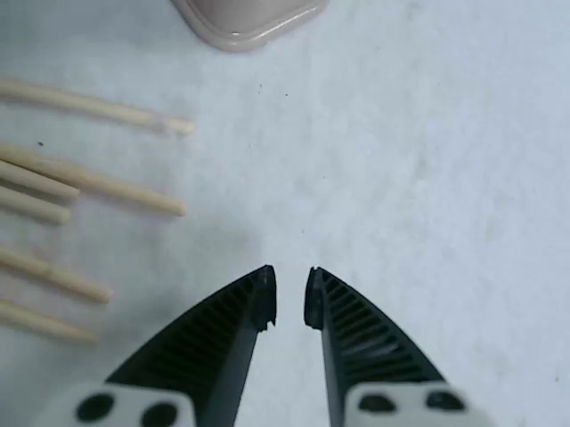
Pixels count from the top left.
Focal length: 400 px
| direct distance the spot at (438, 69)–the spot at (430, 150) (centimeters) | 4.8 |
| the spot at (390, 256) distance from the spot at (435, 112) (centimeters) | 8.5 |
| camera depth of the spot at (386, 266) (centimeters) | 20.2 |
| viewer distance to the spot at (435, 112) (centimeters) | 22.3 |
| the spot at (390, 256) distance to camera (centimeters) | 20.4 |
